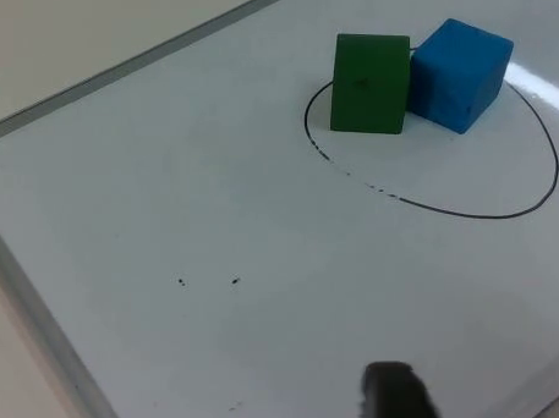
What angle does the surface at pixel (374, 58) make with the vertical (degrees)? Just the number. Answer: 88
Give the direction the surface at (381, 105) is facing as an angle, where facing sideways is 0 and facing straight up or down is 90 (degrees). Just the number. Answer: 1
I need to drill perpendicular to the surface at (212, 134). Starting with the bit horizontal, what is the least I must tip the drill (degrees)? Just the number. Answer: 90
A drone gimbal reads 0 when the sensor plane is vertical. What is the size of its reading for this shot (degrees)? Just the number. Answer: 50
